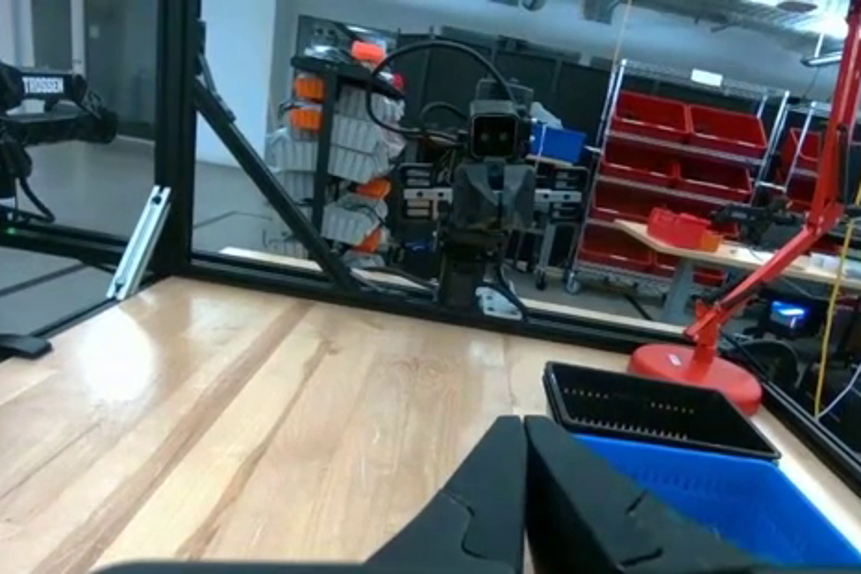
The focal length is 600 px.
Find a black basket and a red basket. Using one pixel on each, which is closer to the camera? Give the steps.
Black basket: at (617, 406), depth ≈ 50.1 cm
Red basket: at (724, 130), depth ≈ 356.1 cm
Depths: 50.1 < 356.1
Closer to the camera: black basket
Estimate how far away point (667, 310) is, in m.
2.888
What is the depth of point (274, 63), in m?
4.104
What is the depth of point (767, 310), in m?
3.566
